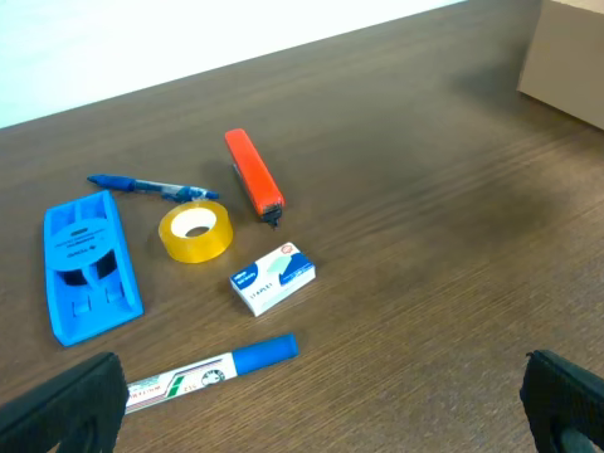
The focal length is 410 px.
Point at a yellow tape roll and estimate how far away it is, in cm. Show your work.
Position in the image: (198, 214)
Opposite edges: (163, 242), (228, 221)
Span in pixels = sqrt((228 - 163)^2 + (242 - 221)^2) = 68 px
Physical span: about 5.0 cm
Depth = focal length * physical span / span in pixels = 410 * 5.0 / 68 = 30.1 cm
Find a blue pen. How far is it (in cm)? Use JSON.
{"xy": [181, 194], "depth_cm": 36.6}
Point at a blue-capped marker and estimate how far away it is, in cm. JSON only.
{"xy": [262, 354], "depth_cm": 24.2}
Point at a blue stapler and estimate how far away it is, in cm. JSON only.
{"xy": [92, 287], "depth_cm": 28.8}
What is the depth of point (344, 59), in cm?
58.6
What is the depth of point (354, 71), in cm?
55.5
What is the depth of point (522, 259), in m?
0.298
